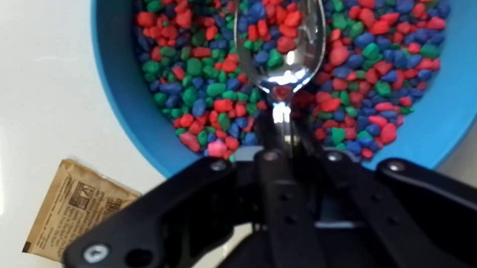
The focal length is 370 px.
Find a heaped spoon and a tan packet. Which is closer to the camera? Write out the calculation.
Heaped spoon: pixel (281, 74), depth ≈ 16.8 cm
Tan packet: pixel (86, 197), depth ≈ 21.9 cm
Compare the depths: 16.8 < 21.9
Closer: heaped spoon
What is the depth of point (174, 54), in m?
0.178
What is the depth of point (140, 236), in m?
0.089
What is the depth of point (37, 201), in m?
0.222
